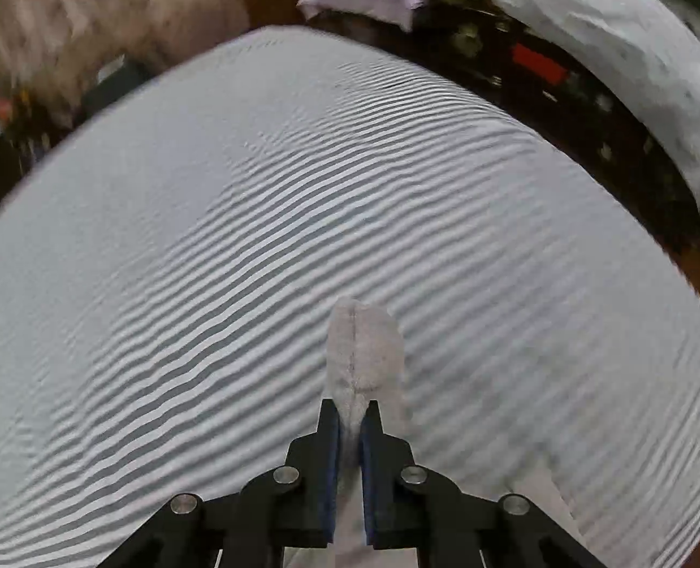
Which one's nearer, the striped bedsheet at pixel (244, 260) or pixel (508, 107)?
The striped bedsheet at pixel (244, 260).
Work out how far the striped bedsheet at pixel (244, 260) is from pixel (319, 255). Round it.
7 cm.
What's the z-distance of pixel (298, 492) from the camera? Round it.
6 cm.
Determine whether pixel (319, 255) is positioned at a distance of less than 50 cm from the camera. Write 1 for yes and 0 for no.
1
